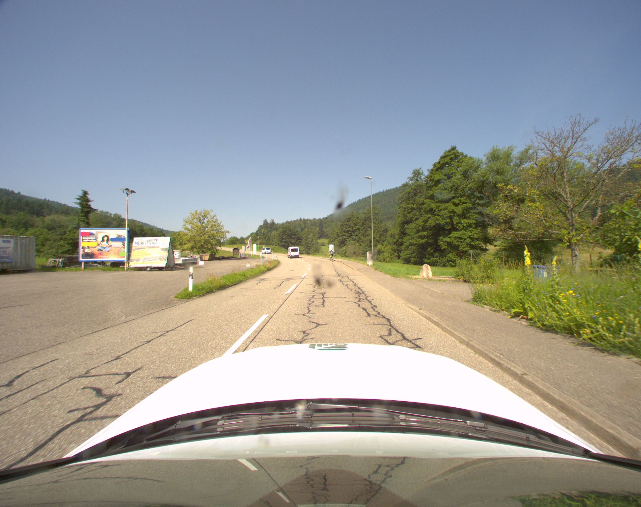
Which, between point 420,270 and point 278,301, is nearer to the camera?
point 278,301

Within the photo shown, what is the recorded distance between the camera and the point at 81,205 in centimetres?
2625

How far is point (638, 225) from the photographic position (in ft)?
18.4

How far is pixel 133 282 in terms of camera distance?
13008 millimetres

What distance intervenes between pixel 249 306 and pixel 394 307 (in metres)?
4.13

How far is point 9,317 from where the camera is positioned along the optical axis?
6.26m

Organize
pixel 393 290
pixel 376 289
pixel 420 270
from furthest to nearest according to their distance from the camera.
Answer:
pixel 420 270 → pixel 376 289 → pixel 393 290

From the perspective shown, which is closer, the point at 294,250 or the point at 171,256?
the point at 171,256

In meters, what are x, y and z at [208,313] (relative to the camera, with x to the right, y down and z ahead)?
(-3.11, 1.62, 6.40)

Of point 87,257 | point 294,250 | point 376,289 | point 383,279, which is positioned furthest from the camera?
point 294,250

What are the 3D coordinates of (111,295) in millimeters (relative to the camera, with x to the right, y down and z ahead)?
(-8309, 1661, 9355)

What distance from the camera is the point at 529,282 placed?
193 inches

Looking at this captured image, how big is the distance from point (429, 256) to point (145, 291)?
42746 mm

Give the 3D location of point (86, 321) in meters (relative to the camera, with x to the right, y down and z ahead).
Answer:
(-6.03, 1.74, 6.07)

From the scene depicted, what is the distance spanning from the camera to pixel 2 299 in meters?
8.08

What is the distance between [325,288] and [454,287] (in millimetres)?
5093

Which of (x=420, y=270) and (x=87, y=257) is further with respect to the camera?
(x=87, y=257)

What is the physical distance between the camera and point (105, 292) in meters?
9.75

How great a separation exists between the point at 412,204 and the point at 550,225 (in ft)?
137

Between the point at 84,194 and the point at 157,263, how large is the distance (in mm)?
16004

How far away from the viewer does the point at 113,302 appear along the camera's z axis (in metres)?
8.16

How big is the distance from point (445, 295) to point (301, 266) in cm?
2030

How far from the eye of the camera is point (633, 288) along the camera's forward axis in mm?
3646
